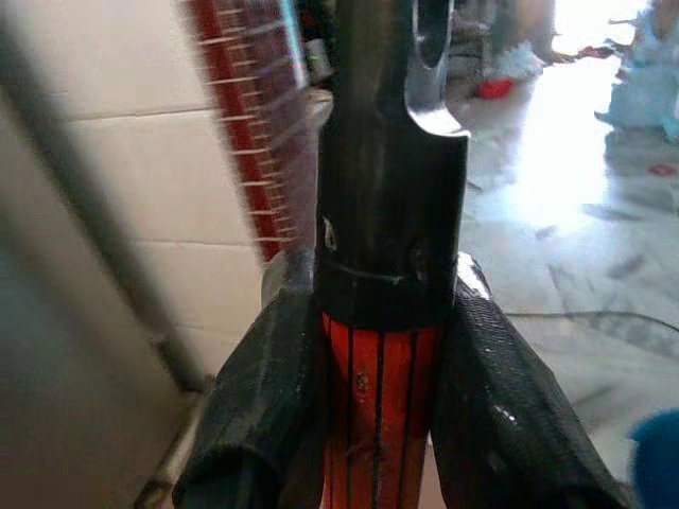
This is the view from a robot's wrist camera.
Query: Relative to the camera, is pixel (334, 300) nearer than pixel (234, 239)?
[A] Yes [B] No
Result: A
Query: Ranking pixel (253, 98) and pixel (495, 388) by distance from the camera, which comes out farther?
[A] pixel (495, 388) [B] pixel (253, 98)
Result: B
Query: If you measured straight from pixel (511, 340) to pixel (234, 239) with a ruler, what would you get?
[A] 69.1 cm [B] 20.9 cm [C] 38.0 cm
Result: A
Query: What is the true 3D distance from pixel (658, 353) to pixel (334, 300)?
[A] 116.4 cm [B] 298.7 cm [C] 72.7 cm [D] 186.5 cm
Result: A
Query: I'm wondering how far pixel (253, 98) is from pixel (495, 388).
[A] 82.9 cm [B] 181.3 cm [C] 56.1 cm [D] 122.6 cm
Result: C
